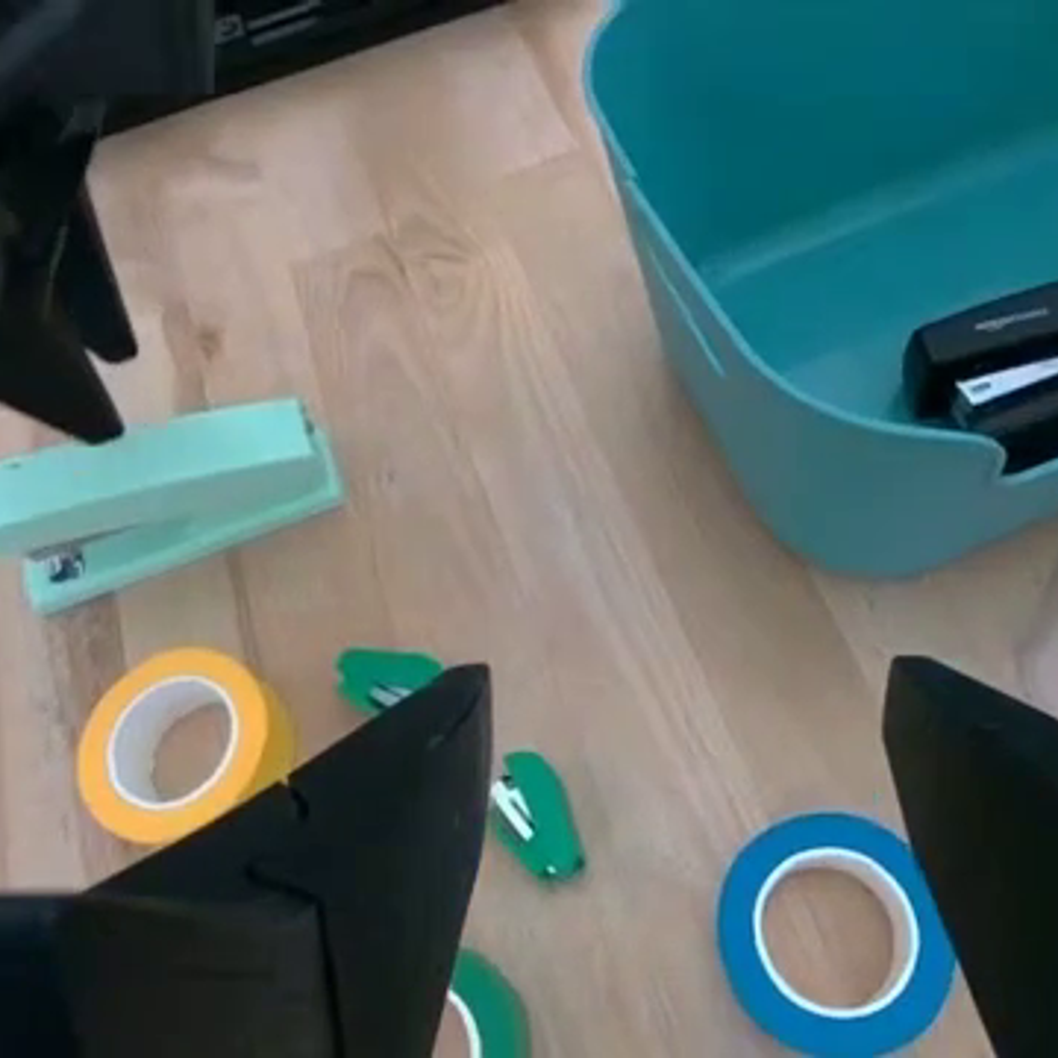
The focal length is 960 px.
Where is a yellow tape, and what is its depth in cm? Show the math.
Location: (183, 680)
Edge pixels: (83, 800), (265, 688)
Size in pixels = √((265 − 83)² + (800 − 688)²) = 214 px
True size ≈ 6.3 cm
Depth = focal length × true size ÷ size in pixels = 960 × 6.3 ÷ 214 = 28.3 cm
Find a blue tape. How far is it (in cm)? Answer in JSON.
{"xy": [815, 841], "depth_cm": 26.4}
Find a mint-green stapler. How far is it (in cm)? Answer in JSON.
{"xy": [116, 509], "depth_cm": 31.9}
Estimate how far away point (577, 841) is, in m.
0.285
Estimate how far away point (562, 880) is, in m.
0.290
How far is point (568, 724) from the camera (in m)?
0.312
